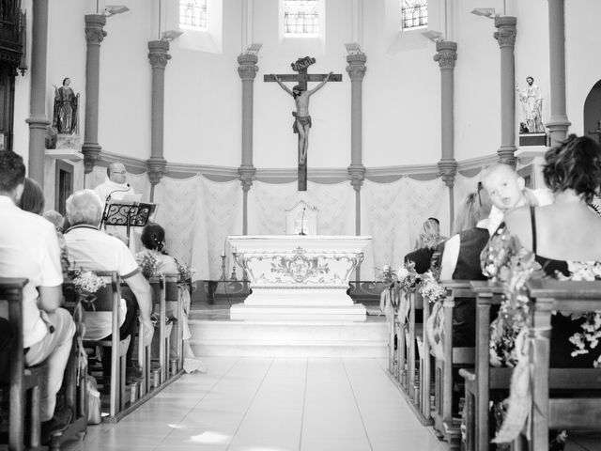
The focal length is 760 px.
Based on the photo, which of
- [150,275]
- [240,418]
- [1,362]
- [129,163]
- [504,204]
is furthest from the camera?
[129,163]

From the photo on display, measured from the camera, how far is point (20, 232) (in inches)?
124

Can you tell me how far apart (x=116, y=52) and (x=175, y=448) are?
9.55 meters

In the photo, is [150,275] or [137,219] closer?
[150,275]

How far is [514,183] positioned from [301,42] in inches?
427

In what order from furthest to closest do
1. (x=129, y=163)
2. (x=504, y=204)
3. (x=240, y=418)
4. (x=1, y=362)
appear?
(x=129, y=163)
(x=240, y=418)
(x=504, y=204)
(x=1, y=362)

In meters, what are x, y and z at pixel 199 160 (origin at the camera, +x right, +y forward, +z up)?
(-1.78, 13.34, 1.15)

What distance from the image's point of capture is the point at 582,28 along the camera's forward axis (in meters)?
9.24

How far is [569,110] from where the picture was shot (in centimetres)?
923

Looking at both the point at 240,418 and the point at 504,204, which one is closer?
the point at 504,204

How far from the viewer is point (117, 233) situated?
854 cm

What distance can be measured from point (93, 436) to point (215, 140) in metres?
9.78

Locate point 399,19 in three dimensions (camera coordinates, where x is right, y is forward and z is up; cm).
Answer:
(177, 1350, 368)

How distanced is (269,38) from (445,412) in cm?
1087

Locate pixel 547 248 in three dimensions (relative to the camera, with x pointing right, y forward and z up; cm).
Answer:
(90, 275, -8)

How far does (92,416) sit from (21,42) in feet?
18.1

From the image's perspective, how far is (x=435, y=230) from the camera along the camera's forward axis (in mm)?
7117

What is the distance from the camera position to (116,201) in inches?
282

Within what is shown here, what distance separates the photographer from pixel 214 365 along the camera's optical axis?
7168 millimetres

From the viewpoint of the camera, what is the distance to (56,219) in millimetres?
5809

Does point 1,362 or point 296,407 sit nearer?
point 1,362

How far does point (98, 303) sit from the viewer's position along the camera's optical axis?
179 inches

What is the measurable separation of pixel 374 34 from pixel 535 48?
3763mm
